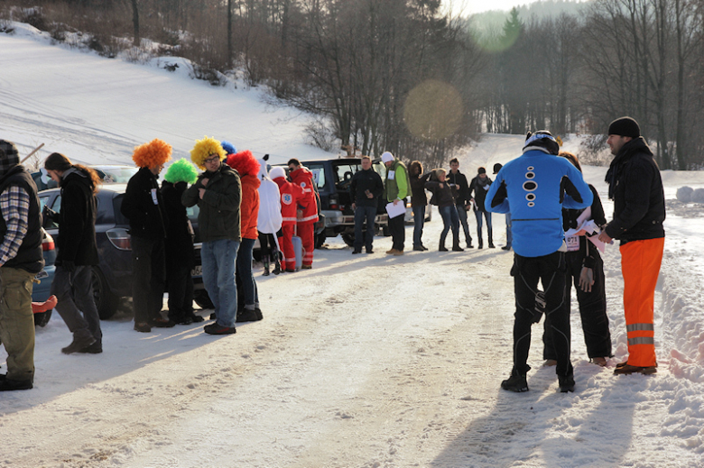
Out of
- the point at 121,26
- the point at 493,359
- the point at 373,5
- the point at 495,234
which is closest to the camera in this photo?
the point at 493,359

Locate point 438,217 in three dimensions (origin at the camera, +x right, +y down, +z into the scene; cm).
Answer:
(306, -58, 2327)

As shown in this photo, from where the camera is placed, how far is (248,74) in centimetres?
5116

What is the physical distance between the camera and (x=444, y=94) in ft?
141

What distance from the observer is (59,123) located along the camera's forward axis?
108 feet

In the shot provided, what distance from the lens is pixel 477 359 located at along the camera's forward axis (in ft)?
20.0

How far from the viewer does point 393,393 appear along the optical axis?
5.15 meters

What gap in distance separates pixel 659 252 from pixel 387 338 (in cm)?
285

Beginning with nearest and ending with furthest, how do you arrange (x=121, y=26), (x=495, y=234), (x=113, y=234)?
(x=113, y=234) < (x=495, y=234) < (x=121, y=26)

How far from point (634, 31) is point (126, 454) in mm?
52173

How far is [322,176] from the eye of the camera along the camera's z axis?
15.4 meters

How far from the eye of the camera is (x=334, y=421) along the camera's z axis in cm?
458

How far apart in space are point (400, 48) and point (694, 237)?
20664mm

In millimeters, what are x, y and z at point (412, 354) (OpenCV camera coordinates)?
(585, 1162, 6289)

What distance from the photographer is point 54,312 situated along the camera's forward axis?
837 cm

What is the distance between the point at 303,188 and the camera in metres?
12.1

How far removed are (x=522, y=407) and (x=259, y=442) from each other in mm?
1911

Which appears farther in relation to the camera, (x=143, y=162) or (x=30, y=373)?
(x=143, y=162)

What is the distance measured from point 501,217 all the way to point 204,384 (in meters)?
19.0

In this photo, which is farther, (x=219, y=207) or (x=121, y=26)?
(x=121, y=26)

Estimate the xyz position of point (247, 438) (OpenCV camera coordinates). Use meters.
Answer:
(-0.68, 1.33, 4.27)

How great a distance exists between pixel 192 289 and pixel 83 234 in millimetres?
2065

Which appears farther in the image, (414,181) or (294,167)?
(414,181)
